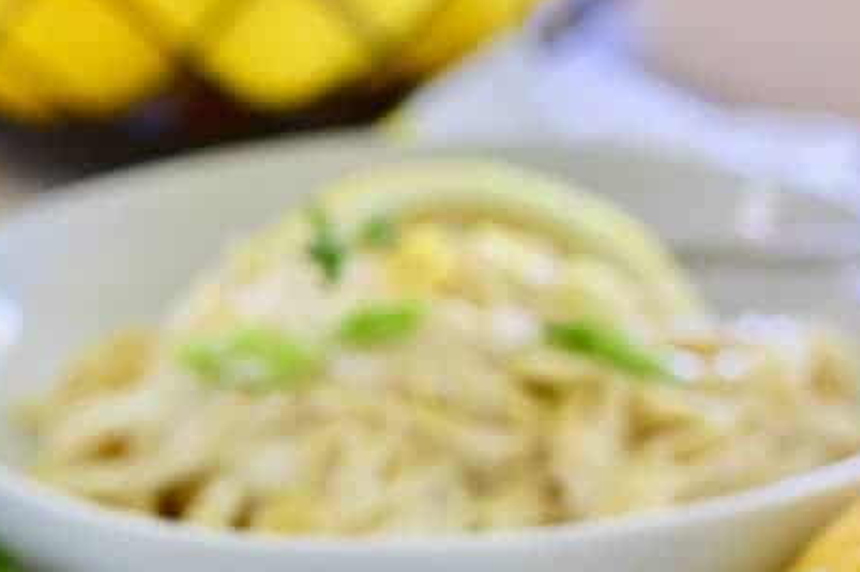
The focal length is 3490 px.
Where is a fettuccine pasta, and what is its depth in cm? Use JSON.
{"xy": [444, 387], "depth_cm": 59.5}
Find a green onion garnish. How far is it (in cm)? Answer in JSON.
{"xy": [252, 358], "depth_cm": 59.9}
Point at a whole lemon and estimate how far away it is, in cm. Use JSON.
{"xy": [12, 25], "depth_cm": 73.5}
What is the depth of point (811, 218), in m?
0.672
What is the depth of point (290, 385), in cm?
59.9
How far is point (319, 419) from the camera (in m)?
0.598
